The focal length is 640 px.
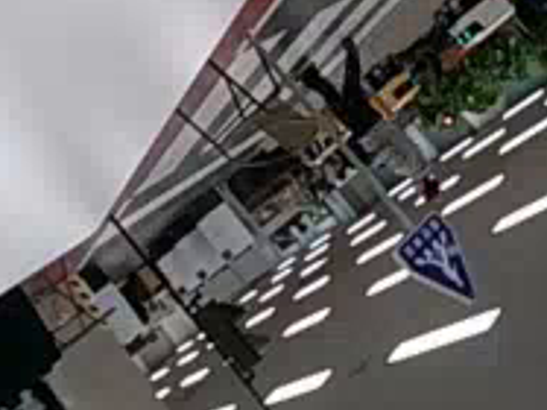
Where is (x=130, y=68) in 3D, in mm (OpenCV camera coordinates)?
(-131, -124, 558)

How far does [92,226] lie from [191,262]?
813.0 cm

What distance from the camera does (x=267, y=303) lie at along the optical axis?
9759 millimetres

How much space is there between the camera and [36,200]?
2.306ft

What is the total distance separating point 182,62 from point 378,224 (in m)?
9.097

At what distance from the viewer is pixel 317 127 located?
13.881 ft

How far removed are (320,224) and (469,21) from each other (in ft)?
11.271

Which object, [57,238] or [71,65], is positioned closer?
[71,65]

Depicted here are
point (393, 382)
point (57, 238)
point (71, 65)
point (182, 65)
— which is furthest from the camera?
point (393, 382)

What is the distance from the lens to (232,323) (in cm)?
589.0

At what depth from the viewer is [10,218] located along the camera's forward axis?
2.282ft

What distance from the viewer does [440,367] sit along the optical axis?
205.40 inches

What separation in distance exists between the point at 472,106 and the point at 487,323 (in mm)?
5173

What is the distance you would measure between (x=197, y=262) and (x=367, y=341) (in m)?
3.206

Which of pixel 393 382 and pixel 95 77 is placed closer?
pixel 95 77

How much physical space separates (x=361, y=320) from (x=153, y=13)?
702.6 centimetres

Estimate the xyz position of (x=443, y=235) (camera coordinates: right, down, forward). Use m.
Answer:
(0.947, 0.166, 3.846)

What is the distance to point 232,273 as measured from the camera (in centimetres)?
954.3

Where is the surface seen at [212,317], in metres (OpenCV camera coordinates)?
(-0.572, 1.005, 5.774)

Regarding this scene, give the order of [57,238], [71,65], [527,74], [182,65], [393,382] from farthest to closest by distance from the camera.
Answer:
[527,74], [393,382], [57,238], [182,65], [71,65]

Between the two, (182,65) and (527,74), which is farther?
(527,74)

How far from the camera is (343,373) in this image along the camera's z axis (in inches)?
248.64

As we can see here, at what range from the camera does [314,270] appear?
9.650 metres
